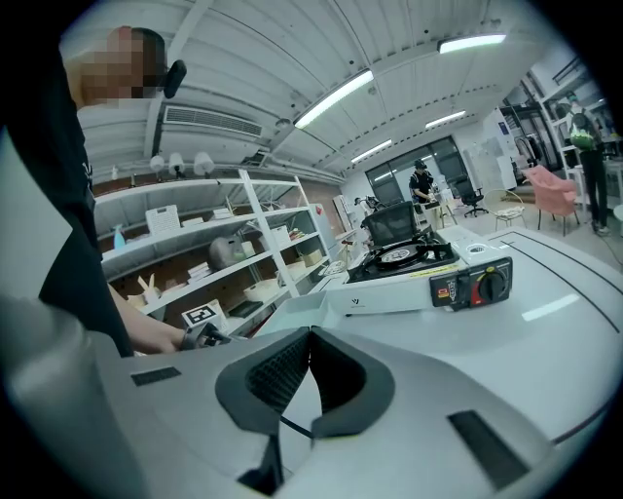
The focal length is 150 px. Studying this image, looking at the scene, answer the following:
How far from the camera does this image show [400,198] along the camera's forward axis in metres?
4.426

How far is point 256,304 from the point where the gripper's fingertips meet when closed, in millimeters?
1294

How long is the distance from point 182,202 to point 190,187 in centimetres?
26.0

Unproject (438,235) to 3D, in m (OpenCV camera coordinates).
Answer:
(0.320, -0.043, 0.302)

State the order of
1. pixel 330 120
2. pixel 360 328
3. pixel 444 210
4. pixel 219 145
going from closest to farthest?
pixel 360 328, pixel 219 145, pixel 444 210, pixel 330 120

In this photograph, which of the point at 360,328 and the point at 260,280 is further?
the point at 260,280

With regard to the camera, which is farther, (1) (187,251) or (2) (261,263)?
(2) (261,263)

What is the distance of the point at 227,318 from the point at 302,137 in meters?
3.197

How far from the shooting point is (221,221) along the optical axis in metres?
1.147

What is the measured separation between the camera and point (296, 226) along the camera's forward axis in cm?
252.3

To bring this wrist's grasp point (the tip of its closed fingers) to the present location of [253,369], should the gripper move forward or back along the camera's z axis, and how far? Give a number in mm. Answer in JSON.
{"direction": "back", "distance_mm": 46}

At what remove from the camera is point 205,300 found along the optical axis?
1407 millimetres

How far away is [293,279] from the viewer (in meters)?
1.651

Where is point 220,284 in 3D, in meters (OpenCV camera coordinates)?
(-1.090, 0.379, 1.583)

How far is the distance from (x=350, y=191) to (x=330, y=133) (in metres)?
2.751

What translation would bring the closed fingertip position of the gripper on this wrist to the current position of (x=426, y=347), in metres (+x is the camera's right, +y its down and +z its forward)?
(0.172, 0.083, 0.050)

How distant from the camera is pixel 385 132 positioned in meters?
2.792

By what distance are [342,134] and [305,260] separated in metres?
2.999

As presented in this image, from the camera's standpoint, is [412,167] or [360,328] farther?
[412,167]

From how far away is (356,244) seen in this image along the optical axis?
10.558 ft

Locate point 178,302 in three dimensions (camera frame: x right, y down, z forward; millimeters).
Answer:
(-1380, 521, 1178)

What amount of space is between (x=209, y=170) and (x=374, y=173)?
510.6 centimetres

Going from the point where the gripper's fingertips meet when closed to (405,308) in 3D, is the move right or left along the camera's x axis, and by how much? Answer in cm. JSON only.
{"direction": "right", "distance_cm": 16.9}

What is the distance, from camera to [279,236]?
170.4 cm

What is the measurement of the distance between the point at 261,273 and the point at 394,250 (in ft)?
6.267

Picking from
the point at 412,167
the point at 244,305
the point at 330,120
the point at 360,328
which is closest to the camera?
the point at 360,328

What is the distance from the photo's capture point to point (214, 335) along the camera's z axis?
223 millimetres
